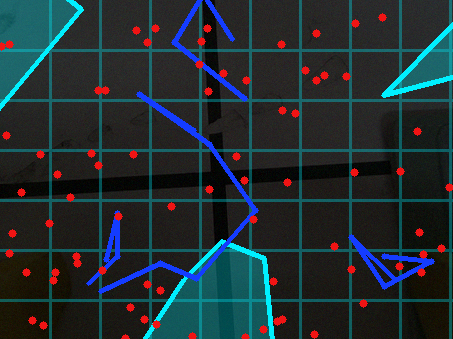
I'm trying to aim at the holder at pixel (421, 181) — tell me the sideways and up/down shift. 5.2 centimetres to the right and 1.7 centimetres up, then it's aligned.
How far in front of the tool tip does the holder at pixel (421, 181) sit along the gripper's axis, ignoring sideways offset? Close to 1.5 centimetres.
